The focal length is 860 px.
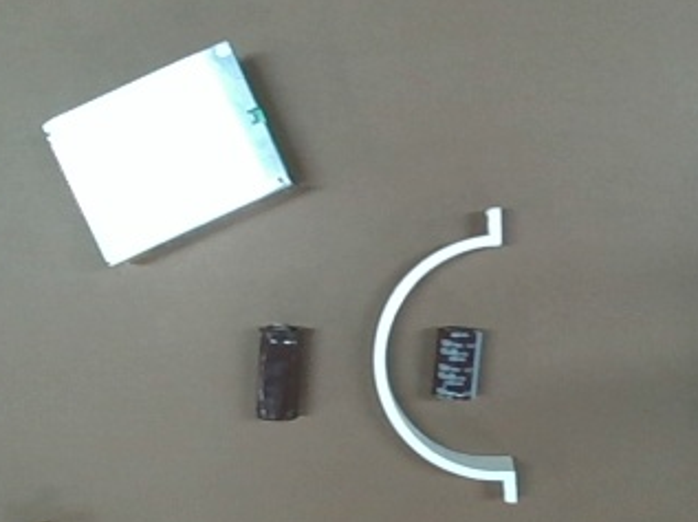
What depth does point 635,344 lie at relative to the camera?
581 millimetres

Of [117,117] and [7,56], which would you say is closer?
[117,117]

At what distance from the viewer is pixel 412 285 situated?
57.4 centimetres

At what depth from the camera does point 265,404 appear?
1.884 feet

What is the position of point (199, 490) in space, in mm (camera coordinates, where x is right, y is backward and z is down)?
(-106, -604, 163)

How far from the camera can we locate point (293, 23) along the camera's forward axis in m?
0.584

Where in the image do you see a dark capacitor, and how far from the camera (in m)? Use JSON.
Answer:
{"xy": [454, 362], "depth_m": 0.558}

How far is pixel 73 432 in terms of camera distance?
607 mm

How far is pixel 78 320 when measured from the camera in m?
0.602

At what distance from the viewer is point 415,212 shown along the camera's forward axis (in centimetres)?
58.6

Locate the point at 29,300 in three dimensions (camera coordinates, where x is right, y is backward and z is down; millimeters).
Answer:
(-220, -604, 28)

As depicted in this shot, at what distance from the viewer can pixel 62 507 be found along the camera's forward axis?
610 millimetres

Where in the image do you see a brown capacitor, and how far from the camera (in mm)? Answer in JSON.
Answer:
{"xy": [274, 371], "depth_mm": 572}

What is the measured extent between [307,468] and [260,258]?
151 mm

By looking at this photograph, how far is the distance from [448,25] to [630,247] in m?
0.195

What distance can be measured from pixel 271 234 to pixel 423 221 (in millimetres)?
104

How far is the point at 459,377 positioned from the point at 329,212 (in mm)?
143
